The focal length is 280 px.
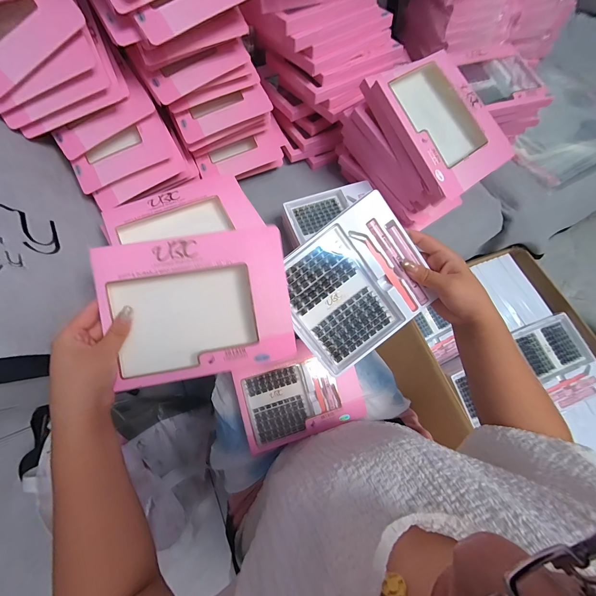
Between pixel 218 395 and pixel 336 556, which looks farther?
pixel 218 395

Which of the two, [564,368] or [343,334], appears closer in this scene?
[343,334]

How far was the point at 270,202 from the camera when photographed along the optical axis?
64.9cm

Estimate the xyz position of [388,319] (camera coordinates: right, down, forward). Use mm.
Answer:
(115, 28, 361)

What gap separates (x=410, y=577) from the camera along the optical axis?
186 mm

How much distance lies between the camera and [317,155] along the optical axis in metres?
0.61

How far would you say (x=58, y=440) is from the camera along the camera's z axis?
0.869 ft

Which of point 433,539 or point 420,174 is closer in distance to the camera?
point 433,539

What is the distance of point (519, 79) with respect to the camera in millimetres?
555

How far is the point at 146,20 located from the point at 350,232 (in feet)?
1.27

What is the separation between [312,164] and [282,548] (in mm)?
627

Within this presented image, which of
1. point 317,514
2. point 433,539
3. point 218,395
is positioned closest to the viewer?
point 433,539

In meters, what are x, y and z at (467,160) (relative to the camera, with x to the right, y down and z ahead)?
(0.304, -0.247, 0.510)

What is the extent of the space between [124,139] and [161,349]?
0.37m

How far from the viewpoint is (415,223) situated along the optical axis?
544 mm

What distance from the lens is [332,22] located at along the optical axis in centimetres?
45.8

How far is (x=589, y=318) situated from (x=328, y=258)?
122.5 centimetres

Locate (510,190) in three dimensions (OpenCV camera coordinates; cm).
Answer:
(47.1, -23.8, 63.1)

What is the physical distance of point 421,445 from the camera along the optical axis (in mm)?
285

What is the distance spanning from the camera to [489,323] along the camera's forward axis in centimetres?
32.8

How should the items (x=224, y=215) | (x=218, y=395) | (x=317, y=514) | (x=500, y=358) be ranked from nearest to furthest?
(x=317, y=514), (x=500, y=358), (x=224, y=215), (x=218, y=395)

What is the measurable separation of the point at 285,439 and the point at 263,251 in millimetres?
338

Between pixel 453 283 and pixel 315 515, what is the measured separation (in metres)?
0.27
